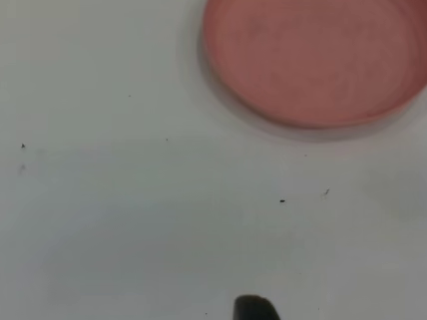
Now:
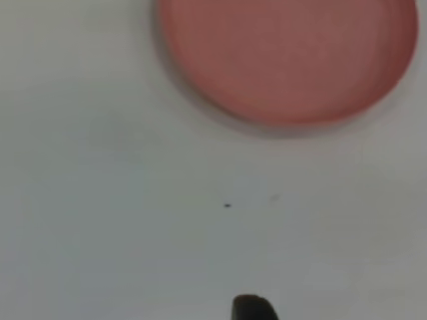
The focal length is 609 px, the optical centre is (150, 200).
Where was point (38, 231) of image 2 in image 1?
[117, 233]
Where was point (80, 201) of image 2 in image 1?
[152, 206]
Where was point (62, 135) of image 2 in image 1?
[133, 153]
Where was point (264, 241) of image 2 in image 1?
[326, 230]
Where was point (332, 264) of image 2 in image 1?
[396, 247]
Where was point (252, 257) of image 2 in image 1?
[316, 244]
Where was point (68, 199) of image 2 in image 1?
[141, 205]
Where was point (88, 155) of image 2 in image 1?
[157, 167]
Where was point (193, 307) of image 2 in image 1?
[263, 291]
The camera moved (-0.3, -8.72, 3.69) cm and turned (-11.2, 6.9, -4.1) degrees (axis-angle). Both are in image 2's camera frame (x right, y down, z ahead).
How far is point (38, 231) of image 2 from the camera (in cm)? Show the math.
In image 1: (117, 233)
Lens distortion: small
With the camera's turn undone = (117, 233) rotated by (11.2, -6.9, 4.1) degrees = (44, 108)
Disparity in y = 108 - 231 = -123 px
Pixels from centre = 108 - 200 = -92 px
Depth = (focal length * move down - pixels from centre * move ahead) / disparity = (609 * (-8.72) - (-92) * 3.69) / (-123) = (-5310.48 - (-339.48)) / (-123) = -4971 / (-123) = 40.4 cm
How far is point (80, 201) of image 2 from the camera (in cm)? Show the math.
In image 1: (152, 206)
Lens distortion: small
With the camera's turn undone = (152, 206) rotated by (11.2, -6.9, 4.1) degrees = (81, 83)
Disparity in y = 83 - 201 = -118 px
Pixels from centre = 83 - 200 = -117 px
Depth = (focal length * move down - pixels from centre * move ahead) / disparity = (609 * (-8.72) - (-117) * 3.69) / (-118) = (-5310.48 - (-431.73)) / (-118) = -4878.75 / (-118) = 41.3 cm
